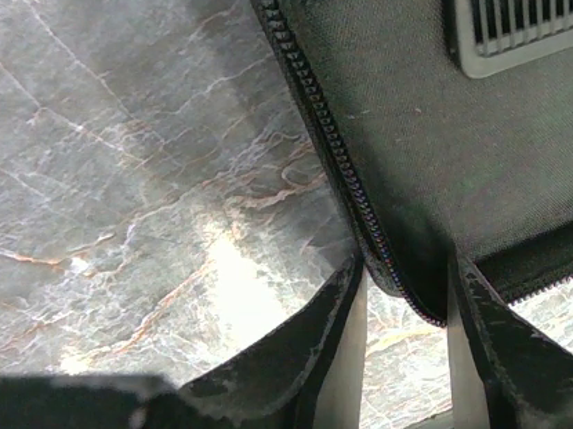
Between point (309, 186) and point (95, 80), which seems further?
point (309, 186)

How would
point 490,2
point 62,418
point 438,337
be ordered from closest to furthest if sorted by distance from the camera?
point 62,418, point 490,2, point 438,337

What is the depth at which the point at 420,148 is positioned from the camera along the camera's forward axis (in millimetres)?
122

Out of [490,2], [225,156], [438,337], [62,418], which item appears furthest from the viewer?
[438,337]

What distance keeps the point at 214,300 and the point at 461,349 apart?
0.072 meters

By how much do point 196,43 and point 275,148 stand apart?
0.027 m

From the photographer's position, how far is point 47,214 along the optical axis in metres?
0.127

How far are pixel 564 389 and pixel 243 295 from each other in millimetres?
95

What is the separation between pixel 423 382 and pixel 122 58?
13.2 centimetres

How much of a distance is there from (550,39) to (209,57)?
0.065m

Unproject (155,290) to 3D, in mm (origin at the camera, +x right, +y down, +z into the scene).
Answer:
(-28, 17, 144)

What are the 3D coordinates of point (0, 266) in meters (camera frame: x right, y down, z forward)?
(-0.055, 0.010, 0.134)

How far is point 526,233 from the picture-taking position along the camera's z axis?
0.471ft

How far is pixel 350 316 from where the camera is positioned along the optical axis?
0.340 feet

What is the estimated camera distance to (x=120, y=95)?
11.4 centimetres

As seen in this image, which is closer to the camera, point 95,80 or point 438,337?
point 95,80

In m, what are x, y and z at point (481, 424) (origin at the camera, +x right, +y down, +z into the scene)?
(0.022, 0.024, 0.067)

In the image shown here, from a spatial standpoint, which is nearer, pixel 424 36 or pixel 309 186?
pixel 424 36

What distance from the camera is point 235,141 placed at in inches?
4.85

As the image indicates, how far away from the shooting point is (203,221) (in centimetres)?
13.4

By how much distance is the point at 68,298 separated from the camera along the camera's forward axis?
142 millimetres

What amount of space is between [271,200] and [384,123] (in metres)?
0.031

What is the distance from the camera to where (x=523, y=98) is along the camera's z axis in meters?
0.119
